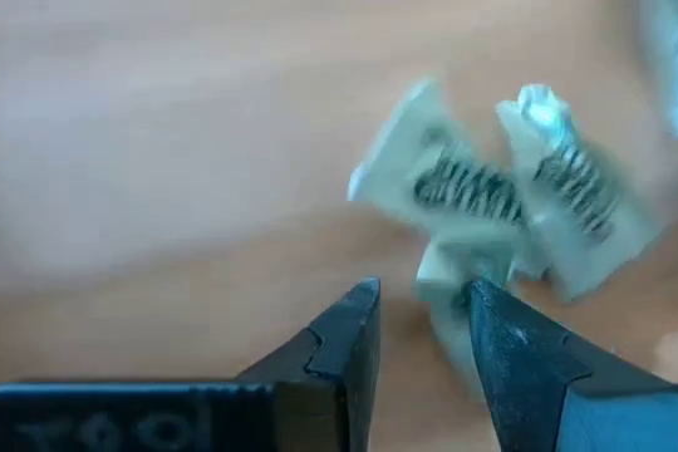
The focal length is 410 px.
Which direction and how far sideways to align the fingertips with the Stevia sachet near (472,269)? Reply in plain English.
0.012 meters right, roughly.
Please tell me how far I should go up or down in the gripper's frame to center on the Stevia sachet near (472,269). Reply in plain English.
Go 0.007 meters up.
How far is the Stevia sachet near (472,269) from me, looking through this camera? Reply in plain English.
0.111 meters or so.
